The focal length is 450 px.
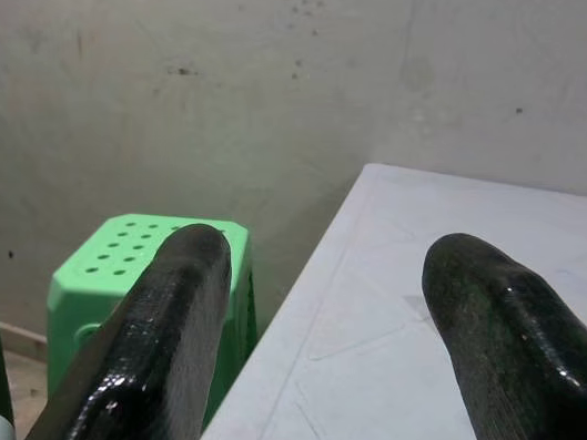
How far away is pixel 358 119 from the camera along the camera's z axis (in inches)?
32.69

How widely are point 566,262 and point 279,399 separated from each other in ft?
1.276

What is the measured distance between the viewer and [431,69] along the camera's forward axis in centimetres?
81.3

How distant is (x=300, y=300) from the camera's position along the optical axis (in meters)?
0.356

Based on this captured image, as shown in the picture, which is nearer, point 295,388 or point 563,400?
point 563,400

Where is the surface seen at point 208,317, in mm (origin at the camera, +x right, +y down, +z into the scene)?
(-15, 17, 79)

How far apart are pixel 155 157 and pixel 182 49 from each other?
0.220 m

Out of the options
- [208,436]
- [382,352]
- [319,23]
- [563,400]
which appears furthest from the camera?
[319,23]

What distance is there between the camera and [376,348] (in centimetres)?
31.0

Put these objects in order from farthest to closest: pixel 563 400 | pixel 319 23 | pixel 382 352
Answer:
pixel 319 23 → pixel 382 352 → pixel 563 400

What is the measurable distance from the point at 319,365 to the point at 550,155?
76.2cm

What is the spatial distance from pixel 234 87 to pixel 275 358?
0.652 metres

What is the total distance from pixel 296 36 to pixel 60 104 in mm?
507

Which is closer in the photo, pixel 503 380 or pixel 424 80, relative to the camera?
pixel 503 380

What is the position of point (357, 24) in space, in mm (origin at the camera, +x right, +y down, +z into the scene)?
(114, -347, 792)

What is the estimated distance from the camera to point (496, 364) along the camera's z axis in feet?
0.235

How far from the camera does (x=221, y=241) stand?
98 millimetres

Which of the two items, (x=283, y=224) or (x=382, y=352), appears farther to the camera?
(x=283, y=224)

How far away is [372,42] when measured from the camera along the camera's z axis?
31.47 inches

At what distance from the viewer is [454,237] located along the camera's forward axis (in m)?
0.101

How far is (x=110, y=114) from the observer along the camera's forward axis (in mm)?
902

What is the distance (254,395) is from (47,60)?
2.933 ft

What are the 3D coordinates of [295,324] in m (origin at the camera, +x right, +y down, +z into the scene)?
(0.002, 0.075, 0.326)
